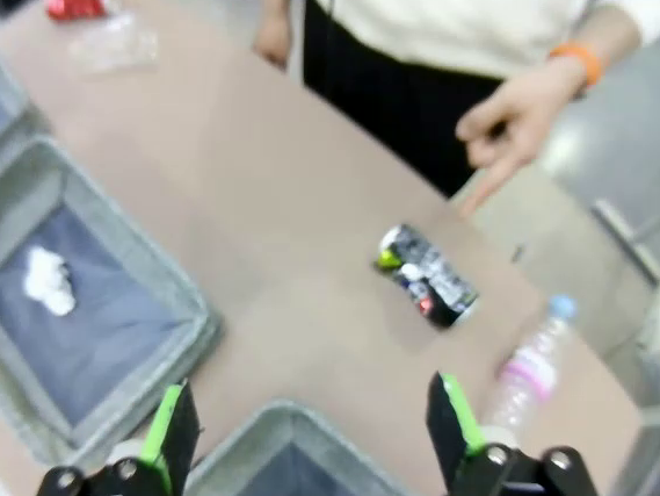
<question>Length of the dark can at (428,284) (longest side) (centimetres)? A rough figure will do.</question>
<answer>11 cm</answer>
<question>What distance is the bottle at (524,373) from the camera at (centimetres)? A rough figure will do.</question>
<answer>37 cm</answer>
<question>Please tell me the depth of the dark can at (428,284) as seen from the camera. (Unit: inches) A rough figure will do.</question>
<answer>16 in</answer>
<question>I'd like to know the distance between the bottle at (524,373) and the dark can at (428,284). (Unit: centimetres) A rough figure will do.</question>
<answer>13 cm</answer>
